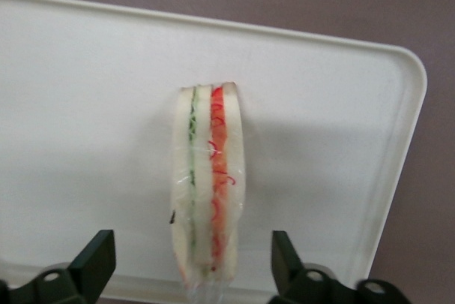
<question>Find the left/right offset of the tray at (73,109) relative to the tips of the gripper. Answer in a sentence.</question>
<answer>Taken left-right from the claw, the tray is located 11 centimeters left.</answer>
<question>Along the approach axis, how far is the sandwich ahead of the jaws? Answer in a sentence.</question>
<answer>Measured along the approach axis, the fingertips are short of the sandwich by 3 centimeters.</answer>
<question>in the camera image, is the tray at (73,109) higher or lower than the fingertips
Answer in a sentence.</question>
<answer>In the camera image, the tray at (73,109) appears higher than the fingertips.</answer>
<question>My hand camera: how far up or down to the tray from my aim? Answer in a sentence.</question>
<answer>The gripper's vertical error to the tray, expressed in its own frame, is 7 centimeters up.</answer>
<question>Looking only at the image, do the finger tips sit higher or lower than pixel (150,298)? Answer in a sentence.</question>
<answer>The finger tips are higher in the image.</answer>
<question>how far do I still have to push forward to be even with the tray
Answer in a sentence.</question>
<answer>Counting only the direction the gripper points, the tray is ahead of the jaw tips by 9 centimeters.</answer>
